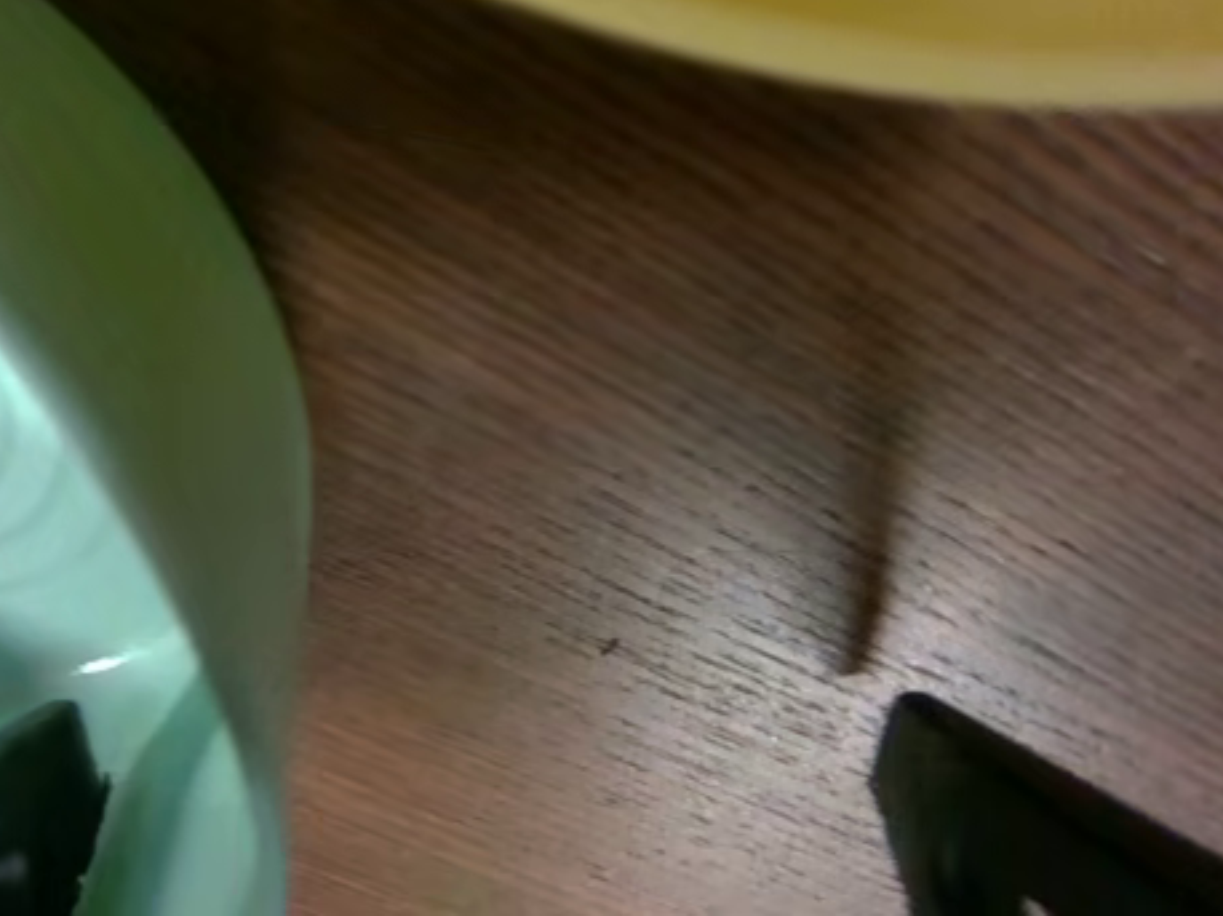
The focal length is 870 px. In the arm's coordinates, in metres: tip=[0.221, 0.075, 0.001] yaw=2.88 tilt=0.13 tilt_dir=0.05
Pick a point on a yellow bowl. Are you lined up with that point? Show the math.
Yellow bowl: at (1032, 30)
Spot straight below the gripper: (505, 653)
Offset right in the picture ≈ 0.042 m
Offset up in the picture ≈ 0.071 m
Picture right, in the arm's axes = (cos(yaw), sin(yaw)) = (cos(2.88), sin(2.88)) = (-0.966, 0.259)
Picture up, in the arm's axes = (-sin(yaw), cos(yaw)) = (-0.259, -0.966)
Move = offset right · picture right + offset up · picture up = 0.042 · (-0.966, 0.259) + 0.071 · (-0.259, -0.966) = (-0.059, -0.058) m
New position = tip + move = (0.221, 0.075) + (-0.059, -0.058) = (0.162, 0.017) m
Length of the move = √((-0.059)² + (-0.058)²) = 0.083 m
Lined up (within 0.02 m)? 0.083 ≥ 0.02, so no
